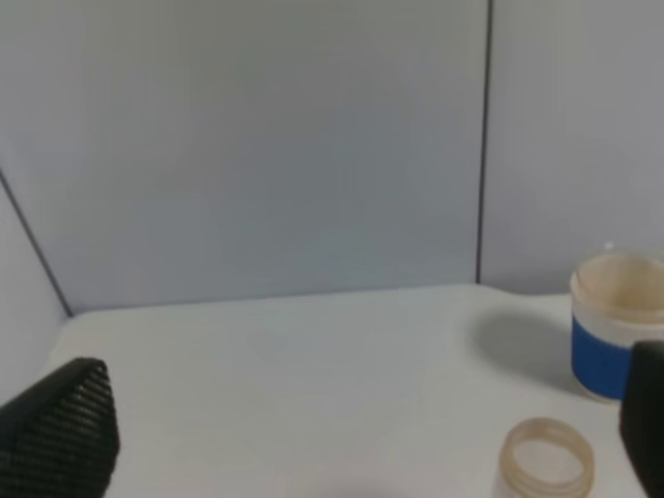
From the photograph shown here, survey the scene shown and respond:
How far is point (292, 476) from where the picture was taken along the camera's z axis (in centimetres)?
39.4

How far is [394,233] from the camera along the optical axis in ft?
1.747

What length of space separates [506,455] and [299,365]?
0.251 m

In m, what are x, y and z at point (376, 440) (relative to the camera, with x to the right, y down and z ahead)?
(0.029, 0.126, 0.410)

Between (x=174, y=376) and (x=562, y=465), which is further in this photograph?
(x=174, y=376)

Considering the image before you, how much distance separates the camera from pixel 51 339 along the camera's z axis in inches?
21.32

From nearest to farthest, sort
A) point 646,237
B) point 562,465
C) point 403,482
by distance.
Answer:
point 562,465 < point 403,482 < point 646,237

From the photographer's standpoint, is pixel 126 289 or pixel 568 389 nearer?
pixel 568 389

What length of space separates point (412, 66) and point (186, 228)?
229mm

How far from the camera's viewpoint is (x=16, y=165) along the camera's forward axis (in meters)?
0.508

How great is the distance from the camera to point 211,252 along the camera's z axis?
0.547 metres

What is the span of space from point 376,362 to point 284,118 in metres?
0.194

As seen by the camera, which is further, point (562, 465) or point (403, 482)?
point (403, 482)

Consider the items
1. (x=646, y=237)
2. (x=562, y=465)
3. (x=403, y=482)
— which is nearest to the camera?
(x=562, y=465)

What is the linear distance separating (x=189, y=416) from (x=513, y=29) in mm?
345

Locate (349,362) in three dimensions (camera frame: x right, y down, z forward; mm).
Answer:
(14, 87, 470)

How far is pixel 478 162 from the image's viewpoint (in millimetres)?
491

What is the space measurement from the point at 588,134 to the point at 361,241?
0.637 feet

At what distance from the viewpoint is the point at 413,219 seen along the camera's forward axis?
52.3cm

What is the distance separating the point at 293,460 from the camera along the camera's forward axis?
40.4cm

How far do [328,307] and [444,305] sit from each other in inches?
3.79

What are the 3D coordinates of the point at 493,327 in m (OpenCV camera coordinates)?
(0.126, 0.064, 0.491)

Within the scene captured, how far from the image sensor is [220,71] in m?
0.452
